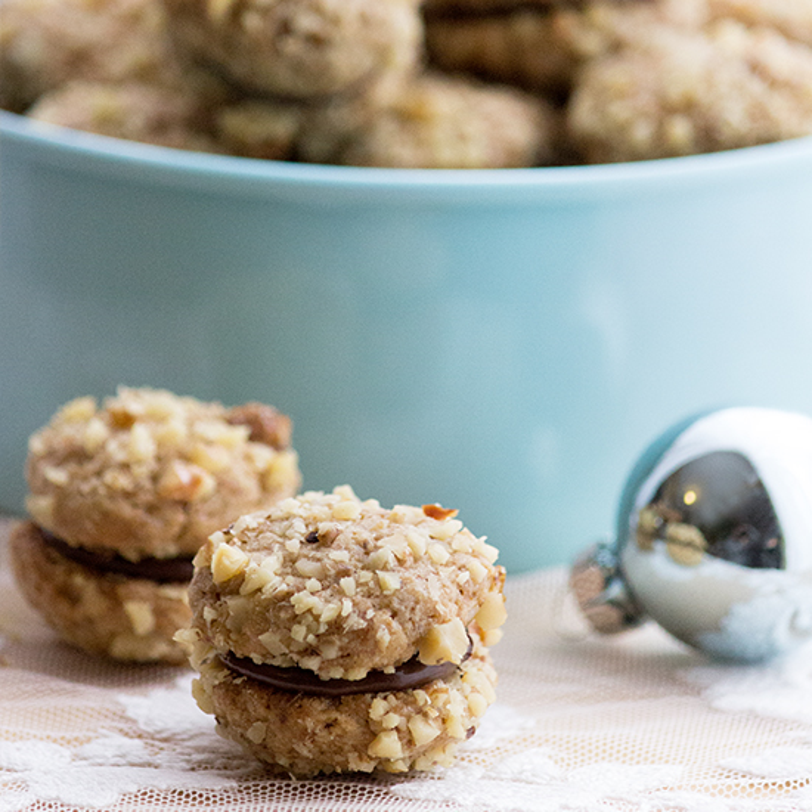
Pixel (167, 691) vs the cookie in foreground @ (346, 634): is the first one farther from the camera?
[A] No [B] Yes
B
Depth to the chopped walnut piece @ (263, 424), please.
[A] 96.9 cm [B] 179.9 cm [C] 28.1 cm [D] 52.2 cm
C
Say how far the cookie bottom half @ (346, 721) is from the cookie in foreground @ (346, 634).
1.1 cm
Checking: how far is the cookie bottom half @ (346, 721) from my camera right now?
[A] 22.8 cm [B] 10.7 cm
A
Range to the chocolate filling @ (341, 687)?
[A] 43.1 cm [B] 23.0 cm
B
